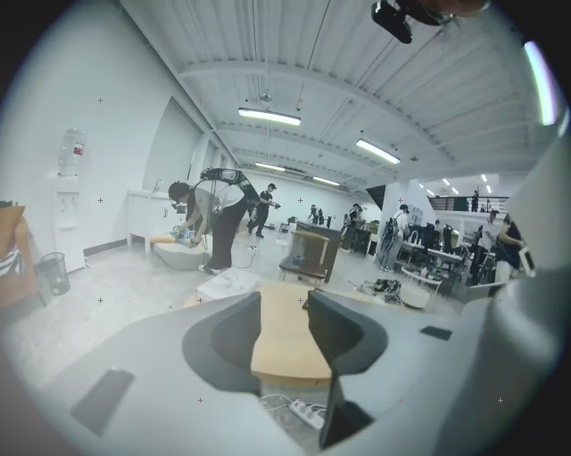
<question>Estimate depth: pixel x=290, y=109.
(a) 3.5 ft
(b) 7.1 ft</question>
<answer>b</answer>
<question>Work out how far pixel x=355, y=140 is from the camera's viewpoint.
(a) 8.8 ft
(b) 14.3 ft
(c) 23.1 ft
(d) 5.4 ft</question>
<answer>a</answer>
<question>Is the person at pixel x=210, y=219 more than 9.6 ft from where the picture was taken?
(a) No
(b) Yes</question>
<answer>a</answer>
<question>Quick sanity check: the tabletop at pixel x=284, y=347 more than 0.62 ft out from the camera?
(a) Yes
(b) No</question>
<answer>a</answer>
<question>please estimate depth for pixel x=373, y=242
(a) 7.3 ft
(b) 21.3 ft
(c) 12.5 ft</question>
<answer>c</answer>
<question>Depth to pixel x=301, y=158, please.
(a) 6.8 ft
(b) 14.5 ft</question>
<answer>b</answer>
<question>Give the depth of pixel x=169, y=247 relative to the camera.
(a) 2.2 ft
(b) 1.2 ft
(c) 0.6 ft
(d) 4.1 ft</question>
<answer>d</answer>
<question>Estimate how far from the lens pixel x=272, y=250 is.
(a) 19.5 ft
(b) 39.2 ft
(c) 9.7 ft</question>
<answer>c</answer>
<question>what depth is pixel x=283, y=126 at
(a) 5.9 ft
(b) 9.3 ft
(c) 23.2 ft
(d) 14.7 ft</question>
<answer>b</answer>
